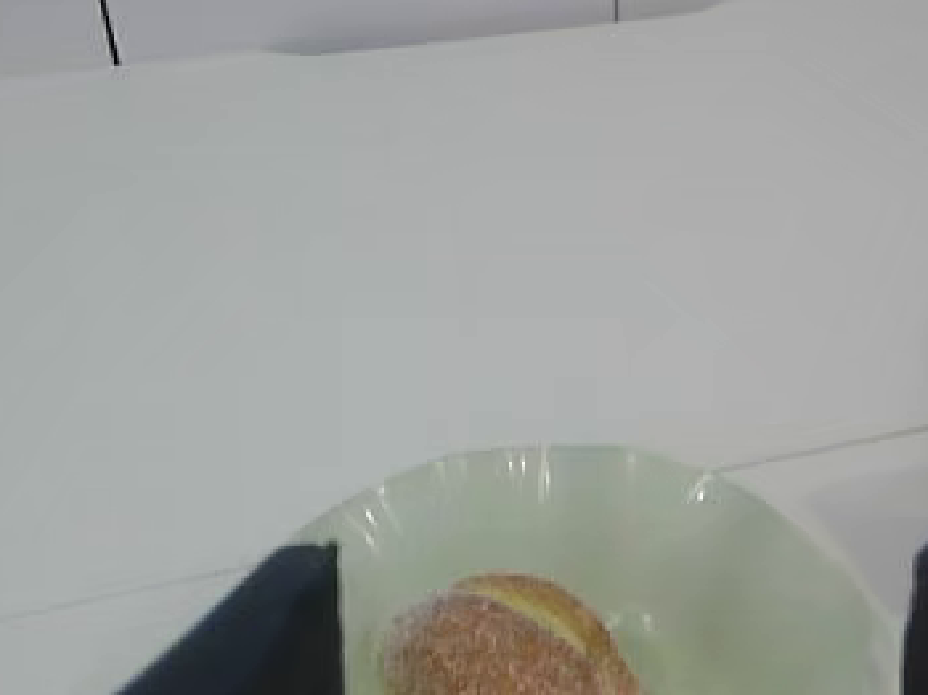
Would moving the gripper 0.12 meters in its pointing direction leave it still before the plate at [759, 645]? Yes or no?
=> yes
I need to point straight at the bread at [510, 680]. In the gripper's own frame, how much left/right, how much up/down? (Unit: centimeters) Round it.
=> left 3 centimeters / down 18 centimeters
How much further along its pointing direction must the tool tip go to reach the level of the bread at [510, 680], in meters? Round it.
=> 0.23 meters
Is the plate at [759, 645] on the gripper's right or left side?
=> right
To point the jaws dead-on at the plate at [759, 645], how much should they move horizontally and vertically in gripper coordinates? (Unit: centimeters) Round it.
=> right 5 centimeters / down 21 centimeters
